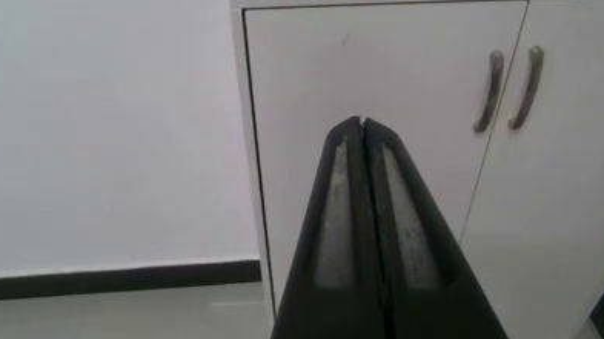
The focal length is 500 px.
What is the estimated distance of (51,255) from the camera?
91.0 centimetres

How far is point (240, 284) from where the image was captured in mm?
995

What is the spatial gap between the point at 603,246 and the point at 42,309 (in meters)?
0.941

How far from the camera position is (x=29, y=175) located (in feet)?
2.568

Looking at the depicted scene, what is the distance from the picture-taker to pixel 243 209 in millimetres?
868

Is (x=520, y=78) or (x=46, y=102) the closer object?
(x=520, y=78)

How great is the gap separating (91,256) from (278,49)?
0.697 meters

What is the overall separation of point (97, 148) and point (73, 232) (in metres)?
0.203

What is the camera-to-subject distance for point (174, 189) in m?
0.824

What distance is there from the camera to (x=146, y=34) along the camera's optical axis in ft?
2.098

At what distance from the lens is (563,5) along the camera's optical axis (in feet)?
1.240

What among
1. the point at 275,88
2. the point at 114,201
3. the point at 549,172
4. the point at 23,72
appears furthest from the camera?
the point at 114,201

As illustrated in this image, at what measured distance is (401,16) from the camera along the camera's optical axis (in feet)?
1.206

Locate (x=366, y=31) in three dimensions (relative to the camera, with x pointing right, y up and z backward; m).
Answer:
(0.048, 0.103, -0.373)

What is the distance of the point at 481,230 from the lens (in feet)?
1.839

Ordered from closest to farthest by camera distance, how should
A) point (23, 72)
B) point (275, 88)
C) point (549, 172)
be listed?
1. point (275, 88)
2. point (549, 172)
3. point (23, 72)

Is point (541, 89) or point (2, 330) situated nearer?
point (541, 89)

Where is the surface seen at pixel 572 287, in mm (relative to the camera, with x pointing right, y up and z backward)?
(360, -158, -663)

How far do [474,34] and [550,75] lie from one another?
9.1cm

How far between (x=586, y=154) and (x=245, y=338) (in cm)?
65.7

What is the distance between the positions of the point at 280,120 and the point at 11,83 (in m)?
0.452

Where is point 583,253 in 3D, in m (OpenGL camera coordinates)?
(0.347, -0.104, -0.612)

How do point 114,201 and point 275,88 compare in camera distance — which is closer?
point 275,88
